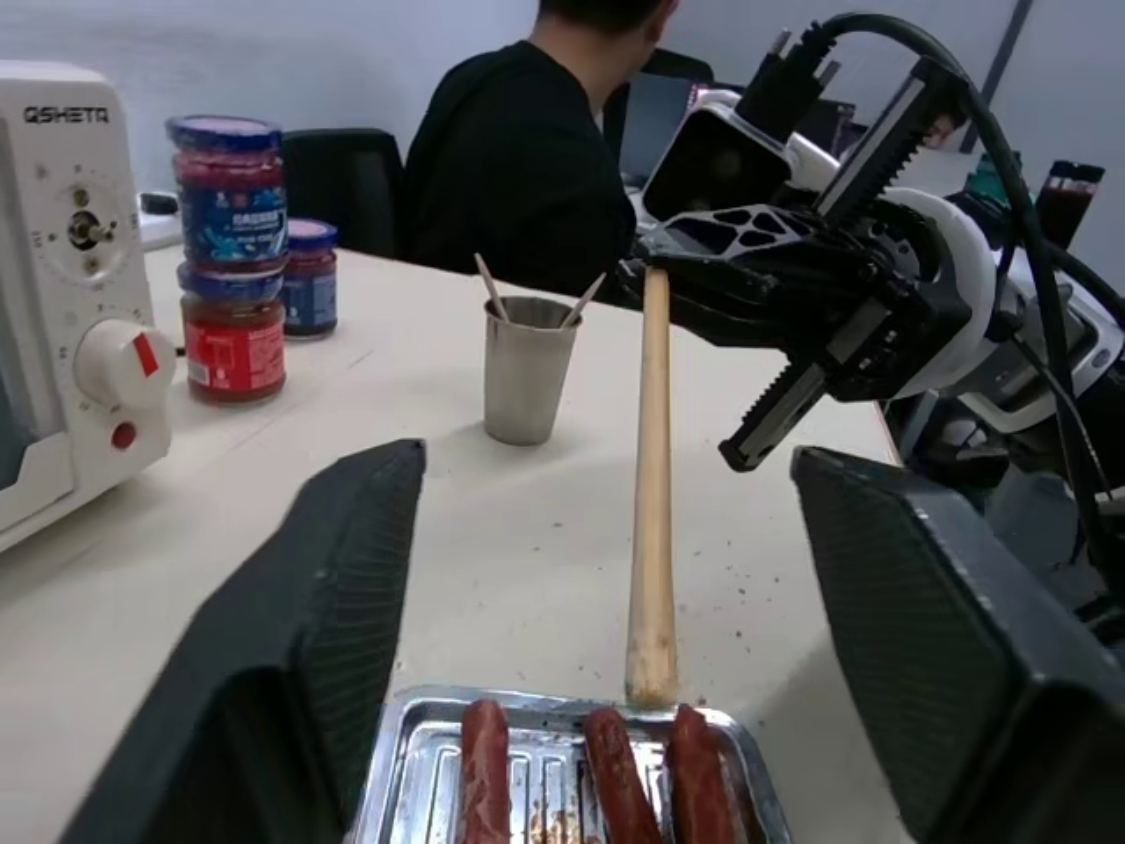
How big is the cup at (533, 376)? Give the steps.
True size ≈ 9.8 cm
Edge pixels: (533, 298), (533, 443)
Apparent size = 443 - 298 = 145 px
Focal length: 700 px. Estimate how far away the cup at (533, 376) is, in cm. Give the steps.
Distance from the camera = focal length · true size / apparent size = 700 · 9.8 / 145 = 47.3 cm
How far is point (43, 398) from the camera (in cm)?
27.3
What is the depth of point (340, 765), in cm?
6.8
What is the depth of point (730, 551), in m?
0.400
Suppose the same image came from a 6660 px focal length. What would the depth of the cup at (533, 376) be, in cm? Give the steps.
Distance from the camera = focal length · true size / apparent size = 6660 · 9.8 / 145 = 450.1 cm
